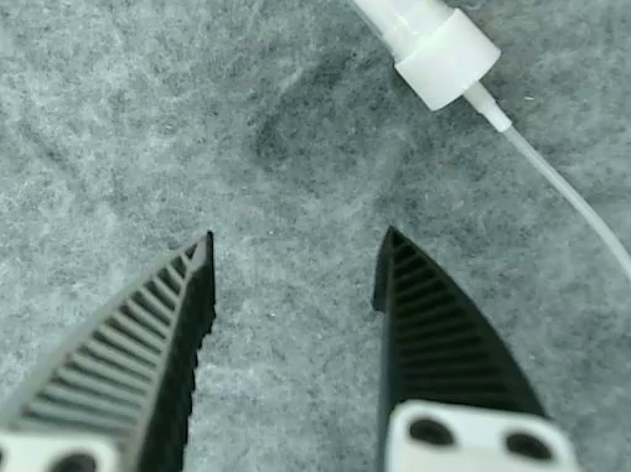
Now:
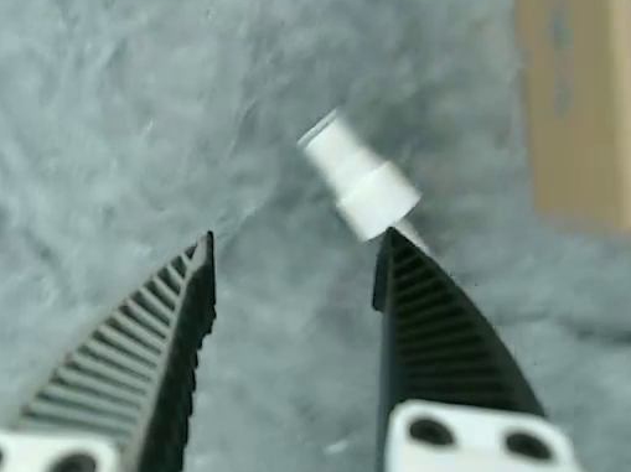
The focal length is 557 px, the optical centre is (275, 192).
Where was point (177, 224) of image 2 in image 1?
[199, 108]
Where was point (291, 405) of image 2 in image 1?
[347, 306]
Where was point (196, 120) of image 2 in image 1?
out of view
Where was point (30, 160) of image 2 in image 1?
[17, 42]
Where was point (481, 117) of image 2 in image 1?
out of view
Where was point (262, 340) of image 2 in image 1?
[309, 237]
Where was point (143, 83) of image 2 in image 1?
out of view
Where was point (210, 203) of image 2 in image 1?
[236, 82]
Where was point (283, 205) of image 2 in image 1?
[325, 77]
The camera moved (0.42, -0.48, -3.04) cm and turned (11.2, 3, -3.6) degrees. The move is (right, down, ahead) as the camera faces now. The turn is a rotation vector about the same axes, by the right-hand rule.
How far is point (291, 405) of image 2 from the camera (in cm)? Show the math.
In image 1: (347, 306)
Lens distortion: small
Without the rotation = (347, 306) rotated by (-11.2, -3, 3.6) degrees = (310, 429)
Parallax in y = 429 − 405 = 24 px
Pixels from centre = 429 − 192 = 237 px
Depth = (focal length × move down − pixels from centre × move ahead) / parallax = (557 × (-0.48) − 237 × (-3.04)) / 24 = (-267.36 − (-720.48)) / 24 = 453.12 / 24 = 18.9 cm
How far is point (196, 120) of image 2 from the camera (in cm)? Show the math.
In image 1: out of view, so can't triangulate
Depth by eye ≈ 18.9 cm
